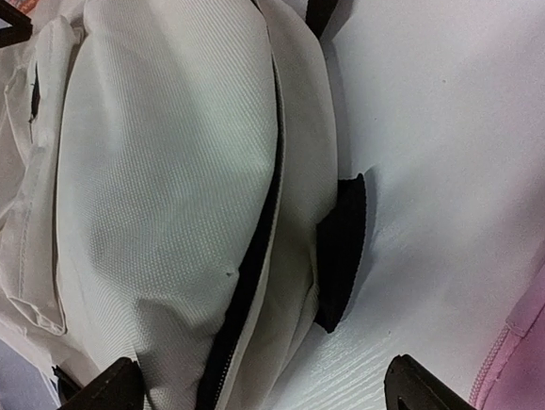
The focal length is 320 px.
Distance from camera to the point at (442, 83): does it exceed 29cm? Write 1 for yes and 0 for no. 0
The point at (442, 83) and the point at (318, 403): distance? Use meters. It's about 0.164m.
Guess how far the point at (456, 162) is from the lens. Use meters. Depth: 0.119m.
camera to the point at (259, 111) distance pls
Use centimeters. Depth: 9.8cm.
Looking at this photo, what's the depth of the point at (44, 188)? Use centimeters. Somewhere near 17.9cm.
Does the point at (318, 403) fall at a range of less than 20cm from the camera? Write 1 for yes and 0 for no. 1
